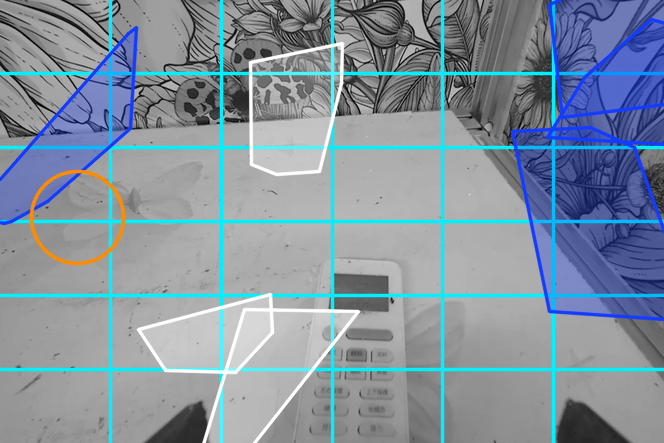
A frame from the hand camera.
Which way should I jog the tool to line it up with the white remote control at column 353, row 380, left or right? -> Left.
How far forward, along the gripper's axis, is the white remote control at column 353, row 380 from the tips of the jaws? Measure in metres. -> ~0.075 metres.
